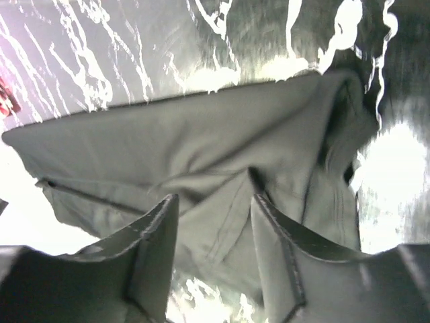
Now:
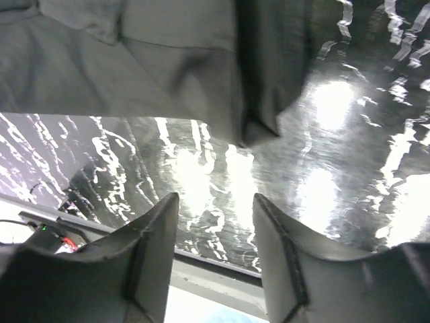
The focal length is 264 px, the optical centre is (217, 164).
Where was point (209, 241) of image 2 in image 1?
out of view
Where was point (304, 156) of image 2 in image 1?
out of view
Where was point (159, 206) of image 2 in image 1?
on the gripper
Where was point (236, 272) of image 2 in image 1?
out of view
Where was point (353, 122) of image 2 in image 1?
out of view
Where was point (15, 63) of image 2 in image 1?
hidden
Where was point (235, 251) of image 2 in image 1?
out of view
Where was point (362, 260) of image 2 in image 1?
on the gripper
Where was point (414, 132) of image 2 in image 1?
out of view
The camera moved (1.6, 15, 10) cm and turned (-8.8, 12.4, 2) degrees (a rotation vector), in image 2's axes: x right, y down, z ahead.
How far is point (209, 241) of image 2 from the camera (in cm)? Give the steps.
Same point in image 1: out of view, so can't triangulate
Depth by eye ≈ 35.9 cm
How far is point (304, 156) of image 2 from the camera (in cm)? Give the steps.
Same point in image 1: out of view, so can't triangulate
Depth by eye ≈ 21.0 cm
